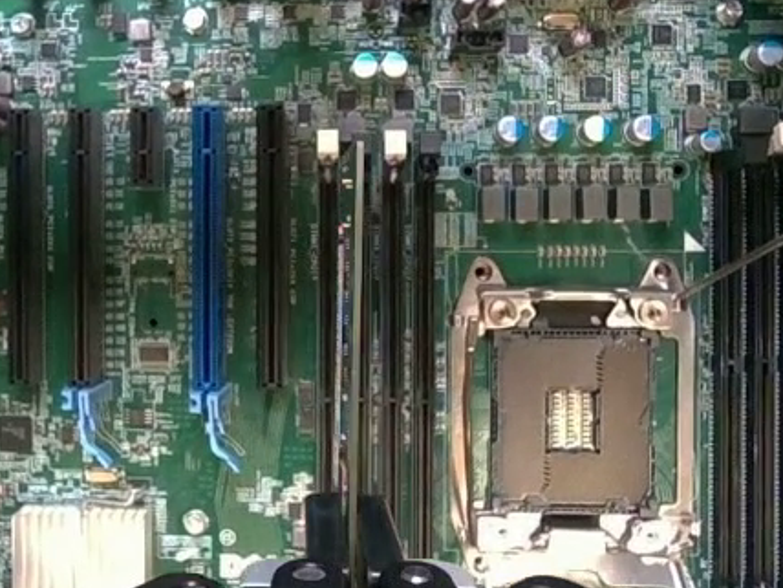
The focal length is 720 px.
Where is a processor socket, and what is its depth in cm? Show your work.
Location: (575, 418)
Edges: (449, 424), (694, 424)
Size in pixels = 694 - 449 = 245 px
Physical size ≈ 7.8 cm
Distance from the camera = focal length · physical size / size in pixels = 720 · 7.8 / 245 = 22.9 cm
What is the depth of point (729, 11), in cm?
22.6
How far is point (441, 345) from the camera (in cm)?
23.3
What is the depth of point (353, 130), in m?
0.234
